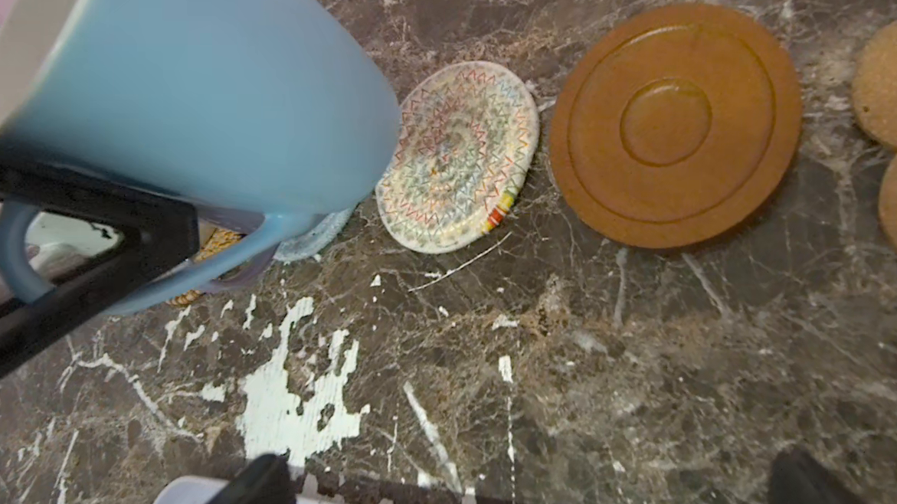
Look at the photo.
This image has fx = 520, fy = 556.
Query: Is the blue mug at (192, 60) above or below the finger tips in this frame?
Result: The blue mug at (192, 60) appears above the finger tips in the frame.
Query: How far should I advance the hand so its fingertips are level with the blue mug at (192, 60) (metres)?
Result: 0.07 m more.
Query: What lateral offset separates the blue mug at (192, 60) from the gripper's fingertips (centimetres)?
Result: I'd say 8 cm to the left.
